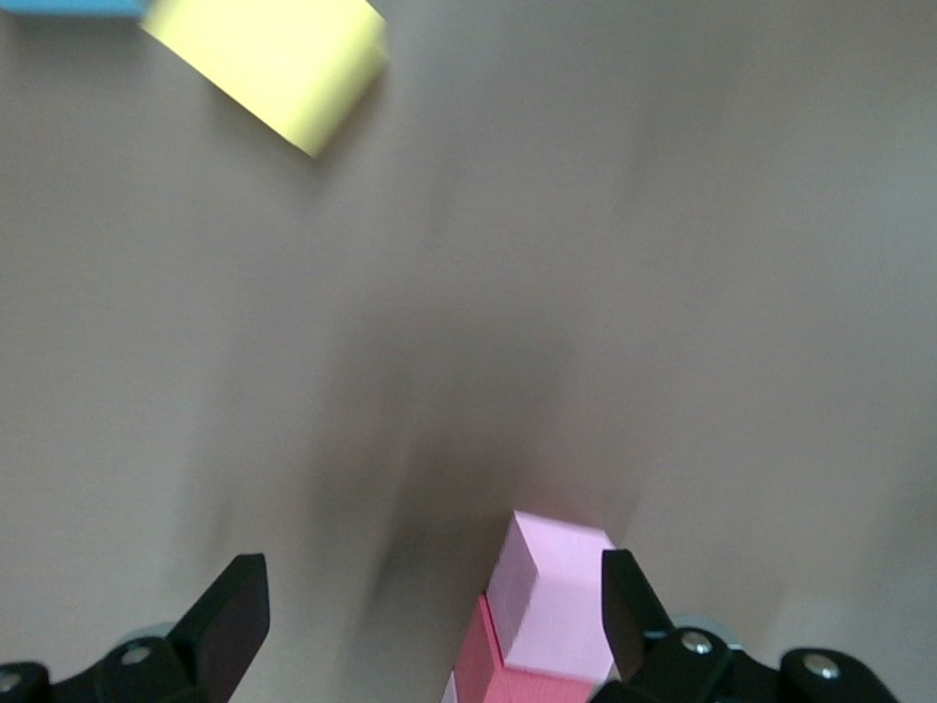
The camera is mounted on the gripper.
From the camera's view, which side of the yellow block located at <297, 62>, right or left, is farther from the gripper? Left.
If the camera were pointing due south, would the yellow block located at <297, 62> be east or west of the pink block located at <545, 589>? East.
